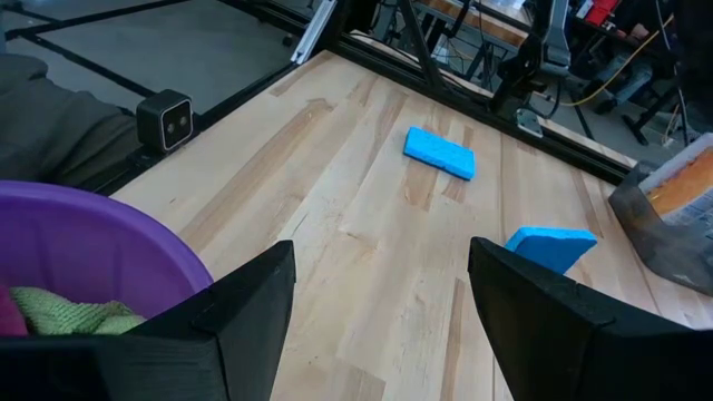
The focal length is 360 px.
Q: How far are the tips of the gripper jaws from the purple bucket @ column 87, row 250?
A: Approximately 5.3 inches
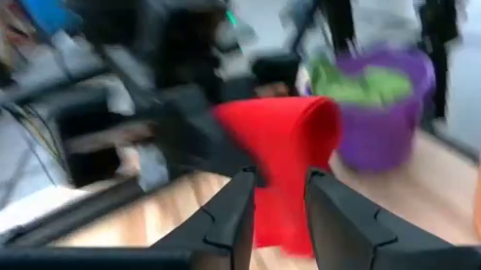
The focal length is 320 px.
Q: How far are the tips of the gripper jaws from the purple bucket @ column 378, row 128?
A: Approximately 11.7 inches
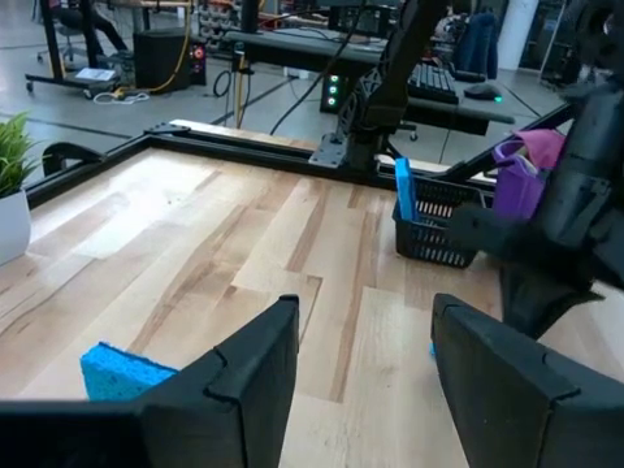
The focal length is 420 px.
Q: How far are the tips of the gripper jaws from the purple bucket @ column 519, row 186?
A: Approximately 15.4 inches
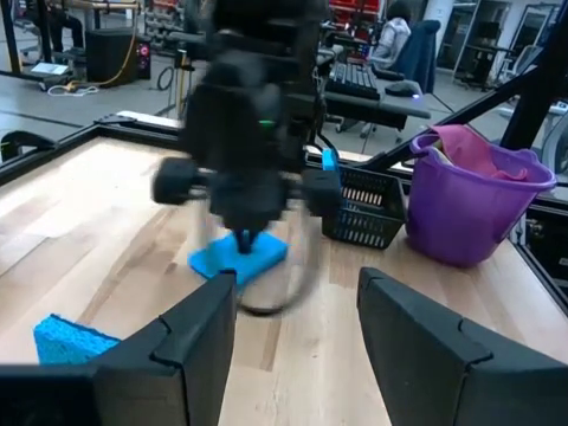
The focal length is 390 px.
Q: How far are the tips of the gripper jaws from the purple bucket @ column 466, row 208?
A: Approximately 15.7 inches
